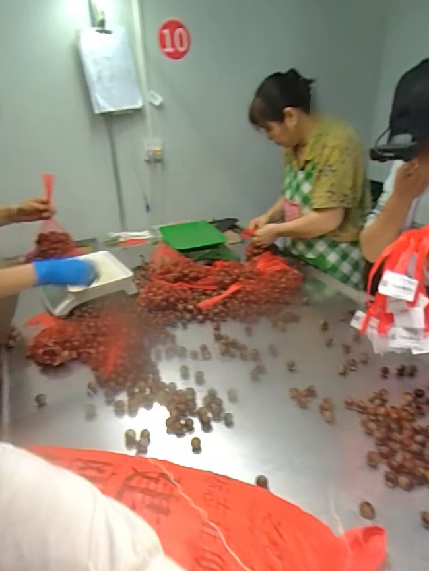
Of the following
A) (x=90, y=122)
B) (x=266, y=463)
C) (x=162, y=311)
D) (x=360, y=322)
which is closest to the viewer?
(x=266, y=463)

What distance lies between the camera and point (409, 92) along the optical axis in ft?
2.71

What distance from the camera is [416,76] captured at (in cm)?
80.5

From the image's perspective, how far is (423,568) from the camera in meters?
0.57

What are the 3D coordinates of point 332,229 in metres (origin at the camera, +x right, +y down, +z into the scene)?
(0.389, -0.185, 1.309)

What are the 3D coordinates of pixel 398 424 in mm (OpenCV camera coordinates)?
(356, 270, 771)

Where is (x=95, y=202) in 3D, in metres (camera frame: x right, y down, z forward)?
(-0.589, -0.410, 1.970)

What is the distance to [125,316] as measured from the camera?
3.956ft

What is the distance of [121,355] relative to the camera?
1.00 meters

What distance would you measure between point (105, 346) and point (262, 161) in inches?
38.94

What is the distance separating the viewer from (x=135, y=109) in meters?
1.54

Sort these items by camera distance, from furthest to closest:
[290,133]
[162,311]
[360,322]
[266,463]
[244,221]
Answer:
1. [244,221]
2. [290,133]
3. [162,311]
4. [360,322]
5. [266,463]

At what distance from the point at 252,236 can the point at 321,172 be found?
1.238 feet

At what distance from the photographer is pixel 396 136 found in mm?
835

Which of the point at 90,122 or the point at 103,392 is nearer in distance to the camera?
the point at 103,392

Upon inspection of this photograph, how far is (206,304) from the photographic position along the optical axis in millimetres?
1211

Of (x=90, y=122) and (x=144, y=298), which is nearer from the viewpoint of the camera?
(x=144, y=298)

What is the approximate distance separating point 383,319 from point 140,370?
1.824ft

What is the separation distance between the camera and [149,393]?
0.89 meters

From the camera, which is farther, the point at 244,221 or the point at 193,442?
the point at 244,221

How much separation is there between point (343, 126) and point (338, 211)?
0.825 feet

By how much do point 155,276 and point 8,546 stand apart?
1.08 meters

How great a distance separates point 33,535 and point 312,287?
48.61 inches
